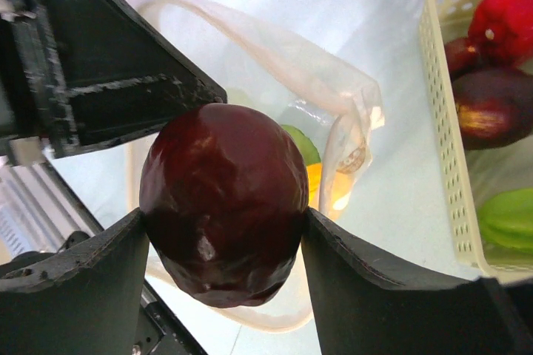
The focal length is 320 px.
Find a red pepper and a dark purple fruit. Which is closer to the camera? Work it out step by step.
Red pepper: at (503, 32), depth: about 29.4 cm
Dark purple fruit: at (223, 183), depth: about 10.8 cm
Comparison: 10.8 < 29.4
Answer: dark purple fruit
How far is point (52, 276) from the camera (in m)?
0.07
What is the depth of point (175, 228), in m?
0.12
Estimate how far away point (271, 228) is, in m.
0.11
